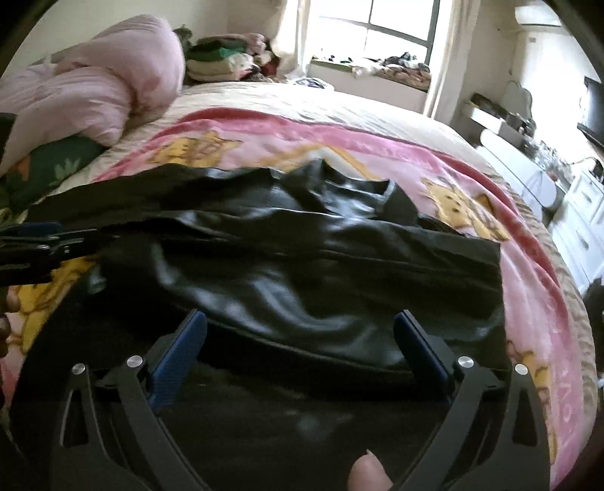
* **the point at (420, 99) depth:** 197 centimeters
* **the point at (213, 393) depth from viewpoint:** 13 centimeters
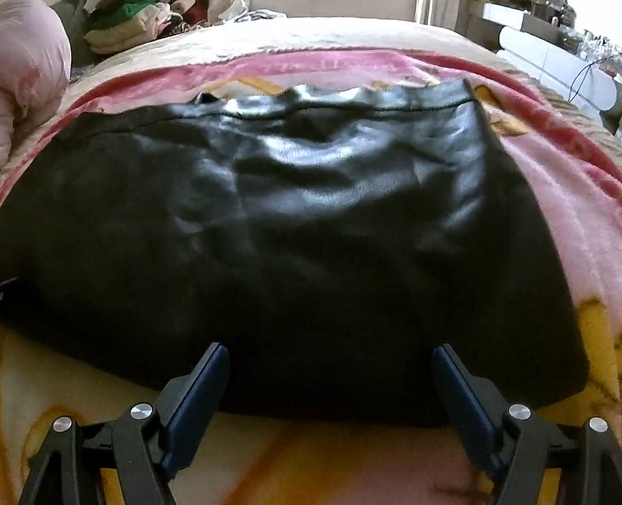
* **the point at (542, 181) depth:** 21 centimeters
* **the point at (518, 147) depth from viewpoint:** 25 centimeters
